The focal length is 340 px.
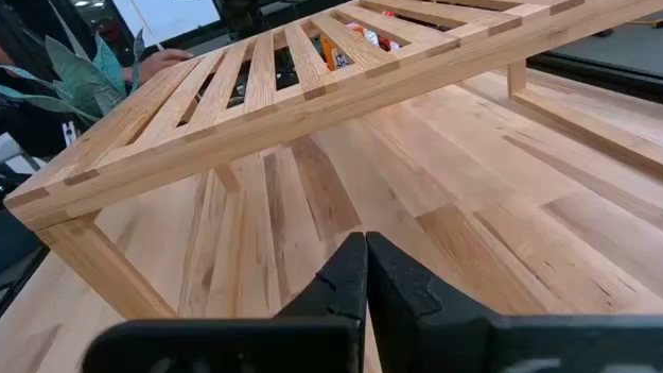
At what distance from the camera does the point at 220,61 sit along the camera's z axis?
30.3 centimetres

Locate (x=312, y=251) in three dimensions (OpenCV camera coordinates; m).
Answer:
(-0.018, 0.060, 0.319)

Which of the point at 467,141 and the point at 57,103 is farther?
the point at 57,103

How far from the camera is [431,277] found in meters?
0.074

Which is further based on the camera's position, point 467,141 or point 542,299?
point 467,141

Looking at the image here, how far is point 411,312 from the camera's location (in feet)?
0.201

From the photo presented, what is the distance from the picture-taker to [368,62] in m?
0.149

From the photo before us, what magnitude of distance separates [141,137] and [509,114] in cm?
39.5

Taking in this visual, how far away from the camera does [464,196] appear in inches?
12.50

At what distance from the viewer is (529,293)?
0.223 metres

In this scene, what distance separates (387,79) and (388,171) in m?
0.248

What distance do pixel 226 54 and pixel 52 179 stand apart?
8.28 inches

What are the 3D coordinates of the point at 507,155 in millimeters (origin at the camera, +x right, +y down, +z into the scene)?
(178, -31, 346)

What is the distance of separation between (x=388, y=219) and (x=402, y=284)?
10.04 inches

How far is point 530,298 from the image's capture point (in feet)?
0.723

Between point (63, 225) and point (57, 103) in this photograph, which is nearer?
point (63, 225)

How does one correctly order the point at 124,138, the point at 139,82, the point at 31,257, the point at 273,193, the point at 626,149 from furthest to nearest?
1. the point at 139,82
2. the point at 31,257
3. the point at 273,193
4. the point at 626,149
5. the point at 124,138

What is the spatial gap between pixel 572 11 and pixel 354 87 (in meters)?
0.095

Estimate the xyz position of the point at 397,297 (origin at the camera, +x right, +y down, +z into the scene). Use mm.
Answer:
(13, 22, 69)

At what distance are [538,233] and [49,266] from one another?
1.834ft

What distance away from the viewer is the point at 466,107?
45.6 cm

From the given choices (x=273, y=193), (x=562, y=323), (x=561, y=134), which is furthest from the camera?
(x=273, y=193)

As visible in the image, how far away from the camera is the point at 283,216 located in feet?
1.241
